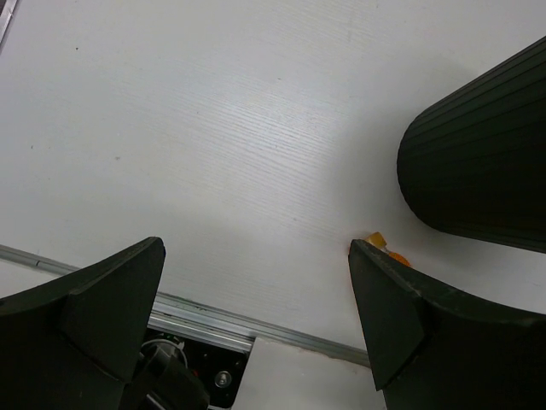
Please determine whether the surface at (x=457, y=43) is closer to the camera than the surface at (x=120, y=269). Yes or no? no
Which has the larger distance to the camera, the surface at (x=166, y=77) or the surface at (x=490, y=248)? surface at (x=490, y=248)
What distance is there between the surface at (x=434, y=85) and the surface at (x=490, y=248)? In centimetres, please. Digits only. 23.5
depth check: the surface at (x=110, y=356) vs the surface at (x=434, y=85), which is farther surface at (x=434, y=85)
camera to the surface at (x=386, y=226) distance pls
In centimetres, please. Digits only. 43.7
